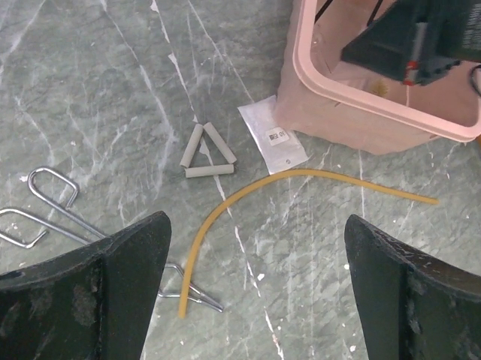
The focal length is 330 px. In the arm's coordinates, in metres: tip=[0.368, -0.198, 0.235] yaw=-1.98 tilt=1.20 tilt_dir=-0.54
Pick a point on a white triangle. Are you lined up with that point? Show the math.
White triangle: at (205, 152)
Going straight down, the gripper lands at: (201, 253)
Gap right in the image ~ -0.004 m
Gap up in the image ~ 0.116 m
Image right, in the arm's axes = (cos(yaw), sin(yaw)) = (cos(-1.98), sin(-1.98)) = (-0.398, -0.917)
Image up, in the arm's axes = (-sin(yaw), cos(yaw)) = (0.917, -0.398)
Move = gap right * image right + gap up * image up = -0.004 * (-0.398, -0.917) + 0.116 * (0.917, -0.398) = (0.108, -0.043) m
Goal = tip + move = (0.368, -0.198) + (0.108, -0.043) = (0.476, -0.241) m
Length of the move = sqrt(0.108**2 + (-0.043)**2) = 0.116 m
Lined up (within 0.02 m)? 0.116 >= 0.02, so no
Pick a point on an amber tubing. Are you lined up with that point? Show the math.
Amber tubing: at (249, 187)
Going straight down, the gripper lands at: (201, 253)
Gap right in the image ~ 0.050 m
Gap up in the image ~ 0.077 m
Image right, in the arm's axes = (cos(yaw), sin(yaw)) = (cos(-1.98), sin(-1.98)) = (-0.398, -0.917)
Image up, in the arm's axes = (-sin(yaw), cos(yaw)) = (0.917, -0.398)
Move = gap right * image right + gap up * image up = 0.050 * (-0.398, -0.917) + 0.077 * (0.917, -0.398) = (0.051, -0.076) m
Goal = tip + move = (0.368, -0.198) + (0.051, -0.076) = (0.419, -0.274) m
Length of the move = sqrt(0.051**2 + (-0.076)**2) = 0.092 m
Lined up (within 0.02 m)? 0.092 >= 0.02, so no
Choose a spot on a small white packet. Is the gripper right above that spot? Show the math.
Small white packet: at (273, 137)
Going straight down, the gripper lands at: (201, 253)
Gap right in the image ~ 0.080 m
Gap up in the image ~ 0.145 m
Image right, in the arm's axes = (cos(yaw), sin(yaw)) = (cos(-1.98), sin(-1.98)) = (-0.398, -0.917)
Image up, in the arm's axes = (-sin(yaw), cos(yaw)) = (0.917, -0.398)
Move = gap right * image right + gap up * image up = 0.080 * (-0.398, -0.917) + 0.145 * (0.917, -0.398) = (0.101, -0.131) m
Goal = tip + move = (0.368, -0.198) + (0.101, -0.131) = (0.469, -0.329) m
Length of the move = sqrt(0.101**2 + (-0.131)**2) = 0.165 m
Lined up (within 0.02 m)? 0.165 >= 0.02, so no
